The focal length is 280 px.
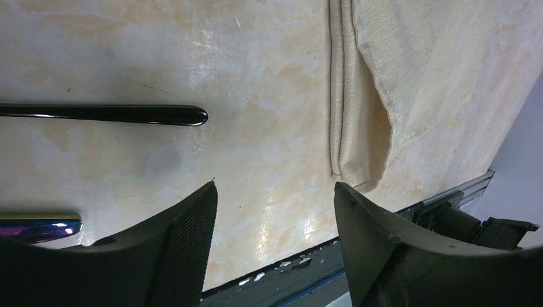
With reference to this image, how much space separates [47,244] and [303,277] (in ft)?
0.81

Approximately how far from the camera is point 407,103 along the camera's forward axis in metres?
0.28

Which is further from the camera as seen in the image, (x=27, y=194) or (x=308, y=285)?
(x=308, y=285)

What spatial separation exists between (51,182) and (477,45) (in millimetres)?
424

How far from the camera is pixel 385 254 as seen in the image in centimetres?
8.0

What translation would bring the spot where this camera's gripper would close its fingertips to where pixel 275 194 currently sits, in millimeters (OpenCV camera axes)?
(0, 14, 75)

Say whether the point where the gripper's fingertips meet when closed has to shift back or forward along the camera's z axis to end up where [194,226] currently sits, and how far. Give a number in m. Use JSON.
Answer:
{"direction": "back", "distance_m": 0.042}

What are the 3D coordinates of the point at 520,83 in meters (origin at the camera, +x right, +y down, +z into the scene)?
(0.455, -0.131, 0.510)

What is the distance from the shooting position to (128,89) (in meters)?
0.13

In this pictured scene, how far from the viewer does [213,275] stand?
0.725 ft

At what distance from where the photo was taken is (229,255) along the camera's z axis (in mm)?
222

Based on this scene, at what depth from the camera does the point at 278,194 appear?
0.23 m

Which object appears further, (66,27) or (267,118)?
(267,118)

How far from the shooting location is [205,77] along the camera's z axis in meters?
0.15

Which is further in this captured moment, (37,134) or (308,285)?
(308,285)

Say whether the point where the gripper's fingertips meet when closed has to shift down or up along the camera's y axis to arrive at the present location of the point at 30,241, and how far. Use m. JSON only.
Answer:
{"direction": "down", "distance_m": 0.021}

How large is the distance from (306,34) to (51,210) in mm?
169

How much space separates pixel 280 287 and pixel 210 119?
21.1 centimetres

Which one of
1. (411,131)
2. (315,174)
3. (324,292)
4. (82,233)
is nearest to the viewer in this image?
(82,233)

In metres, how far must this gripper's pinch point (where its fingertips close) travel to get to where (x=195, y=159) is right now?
0.05

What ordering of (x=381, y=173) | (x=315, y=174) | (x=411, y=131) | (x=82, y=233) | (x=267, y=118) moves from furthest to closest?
(x=411, y=131)
(x=381, y=173)
(x=315, y=174)
(x=267, y=118)
(x=82, y=233)

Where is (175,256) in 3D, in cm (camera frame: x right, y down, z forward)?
(-3.2, 3.2, 8.7)

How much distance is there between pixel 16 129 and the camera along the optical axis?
0.360ft

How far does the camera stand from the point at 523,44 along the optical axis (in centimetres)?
43.0

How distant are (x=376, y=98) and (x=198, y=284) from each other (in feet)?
0.68

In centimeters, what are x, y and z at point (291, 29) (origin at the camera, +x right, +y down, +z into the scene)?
(0.9, -7.5, 16.7)

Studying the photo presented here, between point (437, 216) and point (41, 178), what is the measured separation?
0.55 m
